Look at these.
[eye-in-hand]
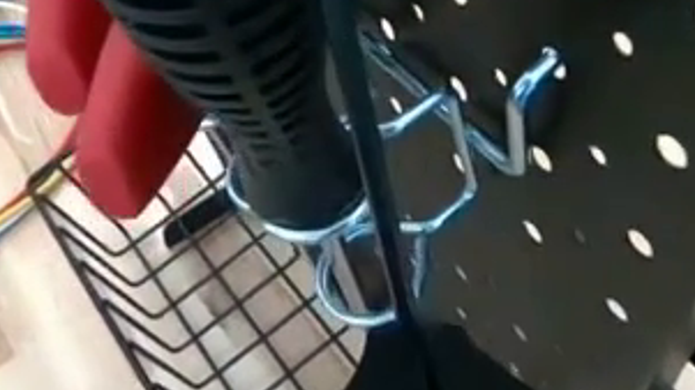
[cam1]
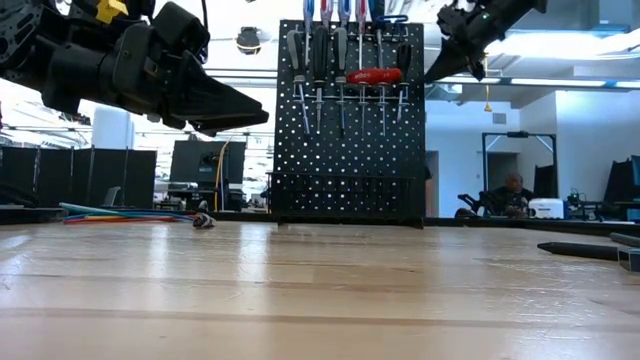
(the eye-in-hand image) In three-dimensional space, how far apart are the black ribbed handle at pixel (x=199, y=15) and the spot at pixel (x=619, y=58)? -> Roughly 2.9in.
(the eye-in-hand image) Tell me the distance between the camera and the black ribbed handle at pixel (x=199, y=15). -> Roughly 3.8in.
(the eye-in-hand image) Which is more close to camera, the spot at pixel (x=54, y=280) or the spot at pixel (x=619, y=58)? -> The spot at pixel (x=619, y=58).
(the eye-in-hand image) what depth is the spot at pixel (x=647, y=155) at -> Roughly 5.5in.
